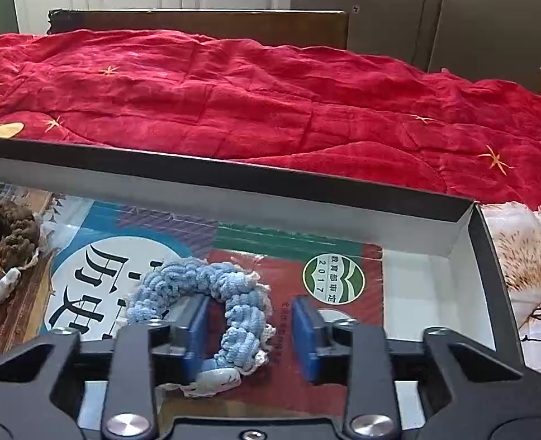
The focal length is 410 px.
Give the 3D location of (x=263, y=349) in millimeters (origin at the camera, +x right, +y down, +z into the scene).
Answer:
(-2, 50, 155)

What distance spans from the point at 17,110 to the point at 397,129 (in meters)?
0.33

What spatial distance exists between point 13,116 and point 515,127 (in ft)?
1.48

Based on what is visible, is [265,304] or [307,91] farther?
[307,91]

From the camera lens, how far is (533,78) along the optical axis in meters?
1.09

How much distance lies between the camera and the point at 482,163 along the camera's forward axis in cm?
28.1

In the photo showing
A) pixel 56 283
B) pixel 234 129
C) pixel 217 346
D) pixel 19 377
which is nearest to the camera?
pixel 19 377

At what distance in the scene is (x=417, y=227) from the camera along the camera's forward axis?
0.667 feet

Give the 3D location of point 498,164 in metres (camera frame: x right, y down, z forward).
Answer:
(0.176, -0.041, 0.285)

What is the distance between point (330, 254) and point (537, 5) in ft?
4.14

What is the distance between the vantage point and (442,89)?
0.37m

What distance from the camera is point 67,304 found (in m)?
0.17

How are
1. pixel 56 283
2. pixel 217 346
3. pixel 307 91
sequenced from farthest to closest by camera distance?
pixel 307 91
pixel 56 283
pixel 217 346

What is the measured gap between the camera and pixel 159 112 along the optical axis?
0.31 metres

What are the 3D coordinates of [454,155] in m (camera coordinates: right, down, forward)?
(0.138, -0.047, 0.287)

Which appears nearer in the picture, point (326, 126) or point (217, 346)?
point (217, 346)

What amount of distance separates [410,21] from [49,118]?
1.09m

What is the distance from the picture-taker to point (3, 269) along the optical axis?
0.16 m

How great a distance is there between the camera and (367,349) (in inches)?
3.28

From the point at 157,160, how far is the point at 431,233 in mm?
145

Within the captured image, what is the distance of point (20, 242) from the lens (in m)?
0.17

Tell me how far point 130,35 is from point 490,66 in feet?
3.68

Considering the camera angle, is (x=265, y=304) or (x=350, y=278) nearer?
(x=265, y=304)
